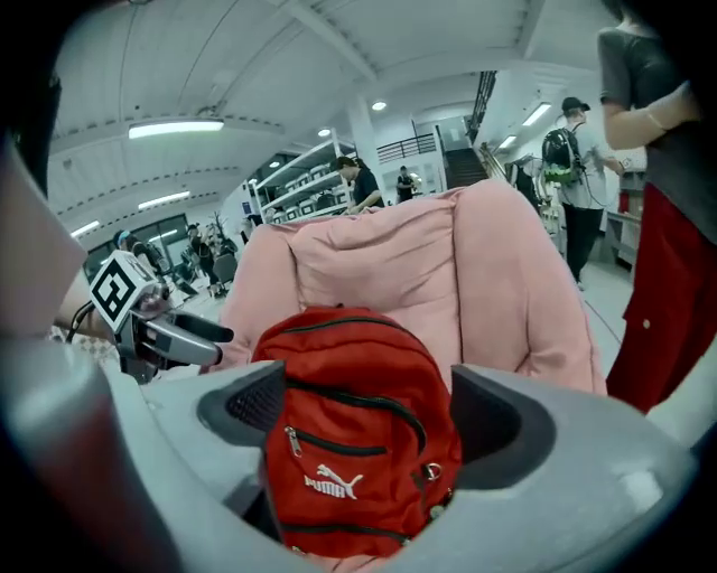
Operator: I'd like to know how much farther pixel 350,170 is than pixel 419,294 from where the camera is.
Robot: Close to 1163 mm.
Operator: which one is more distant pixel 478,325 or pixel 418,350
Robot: The more distant is pixel 478,325.
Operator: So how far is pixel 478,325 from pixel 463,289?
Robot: Around 69 mm.
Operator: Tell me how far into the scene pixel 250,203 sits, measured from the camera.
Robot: Approximately 5226 mm.
